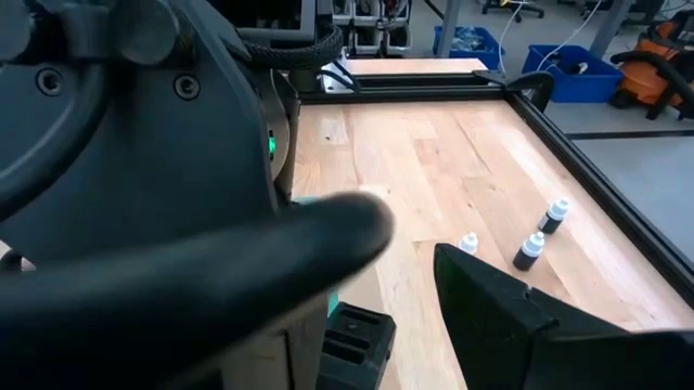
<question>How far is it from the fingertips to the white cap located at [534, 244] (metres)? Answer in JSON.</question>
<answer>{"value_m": 0.293}</answer>
